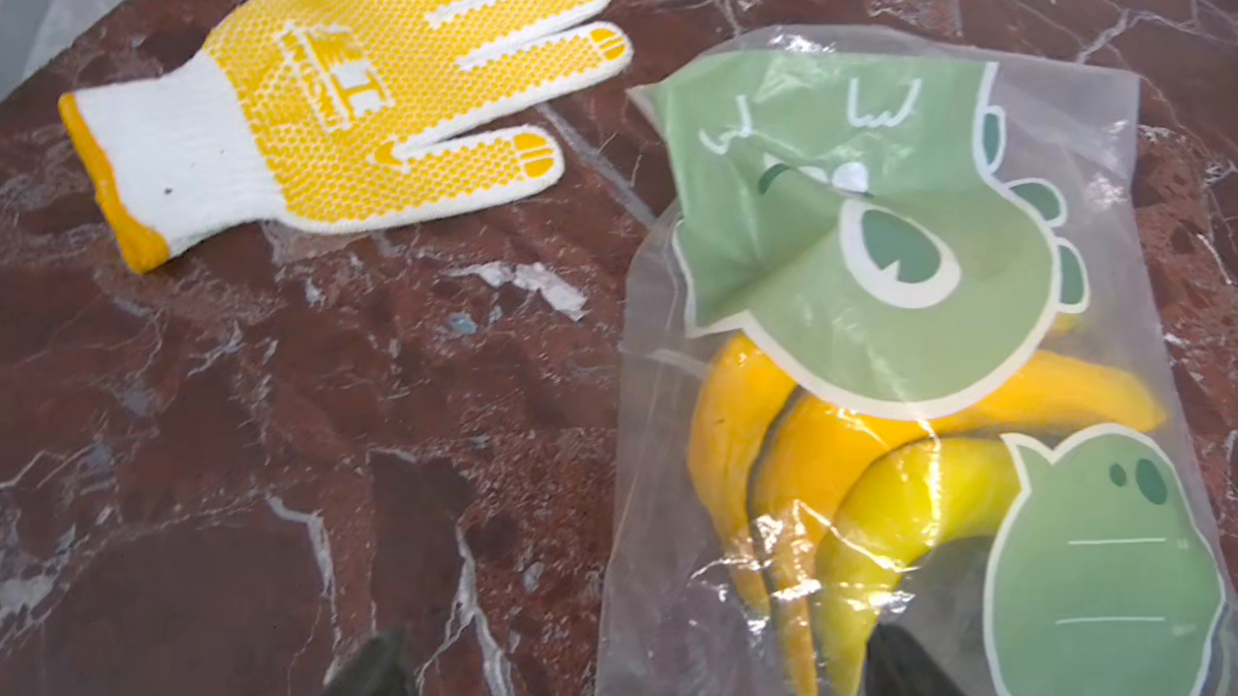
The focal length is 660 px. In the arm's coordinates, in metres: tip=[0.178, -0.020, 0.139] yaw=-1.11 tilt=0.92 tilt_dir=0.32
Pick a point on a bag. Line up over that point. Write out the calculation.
Bag: pixel (902, 434)
Going straight down, the gripper lands at: (562, 637)
Gap right in the picture ≈ 0.103 m
Gap up in the picture ≈ 0.055 m
Picture right, in the arm's axes = (cos(yaw), sin(yaw)) = (cos(-1.11), sin(-1.11)) = (0.445, -0.896)
Picture up, in the arm's axes = (-sin(yaw), cos(yaw)) = (0.896, 0.445)
Move = gap right × picture right + gap up × picture up = 0.103 × (0.445, -0.896) + 0.055 × (0.896, 0.445) = (0.095, -0.068) m
New position = tip + move = (0.178, -0.020) + (0.095, -0.068) = (0.273, -0.088) m
Distance to move = √(0.095² + (-0.068)²) = 0.117 m
Lined up to begin with (within 0.02 m)? 0.117 ≥ 0.02, so no
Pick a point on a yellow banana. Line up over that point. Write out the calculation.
Yellow banana: pixel (935, 492)
Going straight down, the gripper lands at: (562, 637)
Gap right in the picture ≈ 0.114 m
Gap up in the picture ≈ 0.038 m
Picture right, in the arm's axes = (cos(yaw), sin(yaw)) = (cos(-1.11), sin(-1.11)) = (0.445, -0.896)
Picture up, in the arm's axes = (-sin(yaw), cos(yaw)) = (0.896, 0.445)
Move = gap right × picture right + gap up × picture up = 0.114 × (0.445, -0.896) + 0.038 × (0.896, 0.445) = (0.085, -0.085) m
New position = tip + move = (0.178, -0.020) + (0.085, -0.085) = (0.263, -0.105) m
Distance to move = √(0.085² + (-0.085)²) = 0.120 m
Lined up to begin with (within 0.02 m)? 0.120 ≥ 0.02, so no
